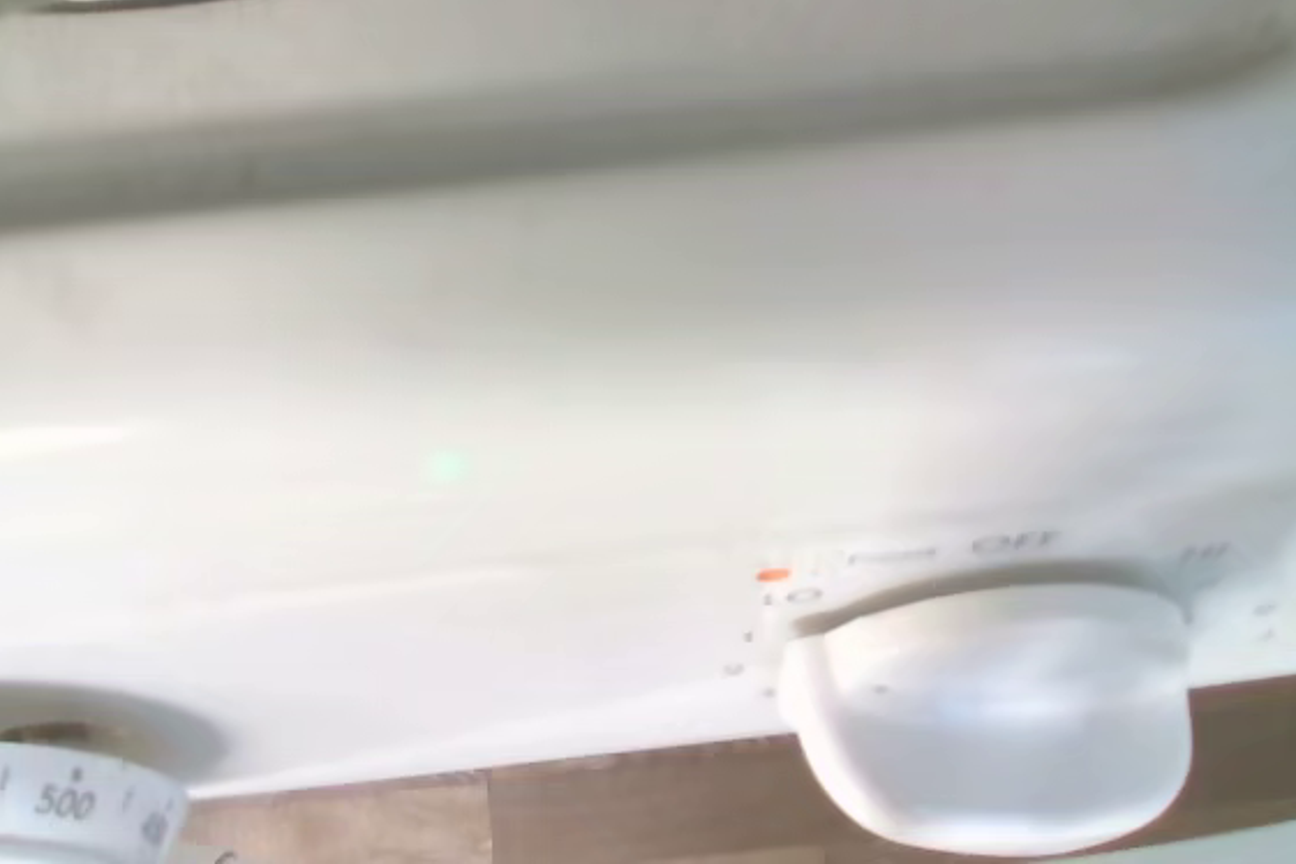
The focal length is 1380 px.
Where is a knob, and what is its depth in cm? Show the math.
Pixel: (1006, 719)
Opposite edges: (796, 729), (1189, 713)
Size in the image = √((1189 - 796)² + (729 - 713)²) = 393 px
Physical size ≈ 4.7 cm
Distance from the camera = focal length · physical size / size in the image = 1380 · 4.7 / 393 = 16.5 cm
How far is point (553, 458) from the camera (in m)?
0.126
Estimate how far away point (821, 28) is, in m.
0.132
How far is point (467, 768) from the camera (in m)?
0.217
